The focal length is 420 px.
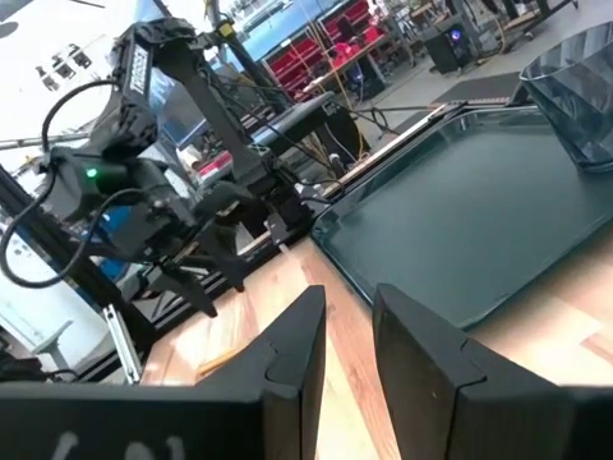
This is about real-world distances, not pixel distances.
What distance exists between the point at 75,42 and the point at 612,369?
4.682 m

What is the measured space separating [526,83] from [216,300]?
57.8 cm

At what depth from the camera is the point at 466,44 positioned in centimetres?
477.4

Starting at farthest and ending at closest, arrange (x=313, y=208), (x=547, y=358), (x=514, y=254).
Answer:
(x=313, y=208)
(x=514, y=254)
(x=547, y=358)

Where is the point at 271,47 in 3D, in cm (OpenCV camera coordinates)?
(-39.8, -206.2, 469.3)

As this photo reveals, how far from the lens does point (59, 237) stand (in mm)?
689

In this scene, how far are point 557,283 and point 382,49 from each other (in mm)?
5215

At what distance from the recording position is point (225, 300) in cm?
71.9

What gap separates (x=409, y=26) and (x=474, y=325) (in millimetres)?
5412

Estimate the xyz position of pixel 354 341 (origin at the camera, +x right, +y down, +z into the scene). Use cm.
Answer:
(4.8, 11.1, 41.1)

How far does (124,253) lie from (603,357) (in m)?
0.418

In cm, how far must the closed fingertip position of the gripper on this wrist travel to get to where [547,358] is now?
23.4

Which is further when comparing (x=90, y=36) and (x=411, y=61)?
(x=411, y=61)

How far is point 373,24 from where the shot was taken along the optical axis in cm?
489.0

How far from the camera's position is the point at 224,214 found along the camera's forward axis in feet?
1.531

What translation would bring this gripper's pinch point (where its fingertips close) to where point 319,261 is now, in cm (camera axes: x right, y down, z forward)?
(0.9, 2.8, 51.7)

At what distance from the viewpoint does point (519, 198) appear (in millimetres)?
450

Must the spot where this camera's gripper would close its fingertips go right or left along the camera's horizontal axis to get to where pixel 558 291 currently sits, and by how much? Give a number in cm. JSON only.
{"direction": "right", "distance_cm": 18.3}

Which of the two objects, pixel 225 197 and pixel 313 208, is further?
pixel 313 208

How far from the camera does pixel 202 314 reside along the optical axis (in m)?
0.728

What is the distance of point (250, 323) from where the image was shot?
583 millimetres

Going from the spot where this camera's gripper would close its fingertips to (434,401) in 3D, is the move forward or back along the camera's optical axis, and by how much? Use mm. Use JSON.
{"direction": "back", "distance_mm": 36}

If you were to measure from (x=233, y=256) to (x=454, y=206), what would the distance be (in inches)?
11.10

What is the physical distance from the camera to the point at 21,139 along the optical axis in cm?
380.1

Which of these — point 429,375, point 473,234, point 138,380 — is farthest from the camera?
point 138,380

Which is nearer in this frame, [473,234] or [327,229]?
[473,234]

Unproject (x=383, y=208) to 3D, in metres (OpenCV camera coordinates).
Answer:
(0.121, -0.033, 0.650)
